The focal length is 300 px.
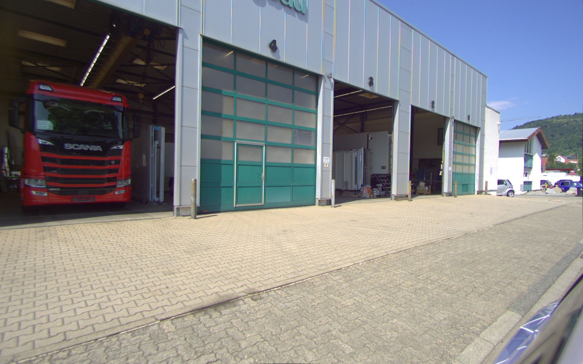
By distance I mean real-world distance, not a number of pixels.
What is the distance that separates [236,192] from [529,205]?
1495cm

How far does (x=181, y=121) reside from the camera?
7.83 meters

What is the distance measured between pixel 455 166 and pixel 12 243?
69.6ft

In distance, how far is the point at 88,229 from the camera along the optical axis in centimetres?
610

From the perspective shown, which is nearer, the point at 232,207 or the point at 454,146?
the point at 232,207

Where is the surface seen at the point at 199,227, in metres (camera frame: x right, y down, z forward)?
(-1.95, 1.05, 6.71)

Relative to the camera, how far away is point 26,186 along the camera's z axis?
23.9ft

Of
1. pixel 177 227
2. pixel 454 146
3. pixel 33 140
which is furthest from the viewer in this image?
pixel 454 146

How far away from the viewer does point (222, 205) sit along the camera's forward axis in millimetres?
8909

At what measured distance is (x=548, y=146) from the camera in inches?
1396

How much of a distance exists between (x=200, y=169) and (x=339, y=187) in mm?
10908

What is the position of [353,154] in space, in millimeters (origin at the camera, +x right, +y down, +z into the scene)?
(3723, -1305, 16978)

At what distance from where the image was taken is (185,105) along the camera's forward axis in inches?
311

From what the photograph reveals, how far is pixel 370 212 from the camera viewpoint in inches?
403

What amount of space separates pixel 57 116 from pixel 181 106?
4.22 metres

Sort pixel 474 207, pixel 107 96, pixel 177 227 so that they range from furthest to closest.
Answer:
pixel 474 207
pixel 107 96
pixel 177 227

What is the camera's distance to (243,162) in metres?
9.34

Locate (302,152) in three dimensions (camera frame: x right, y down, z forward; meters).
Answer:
(0.53, -0.91, 10.92)

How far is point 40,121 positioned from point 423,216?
11775 mm

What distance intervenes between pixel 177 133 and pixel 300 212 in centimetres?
422

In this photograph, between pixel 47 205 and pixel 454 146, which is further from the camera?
pixel 454 146

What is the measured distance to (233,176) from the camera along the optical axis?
9106mm

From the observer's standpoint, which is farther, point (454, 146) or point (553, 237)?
point (454, 146)
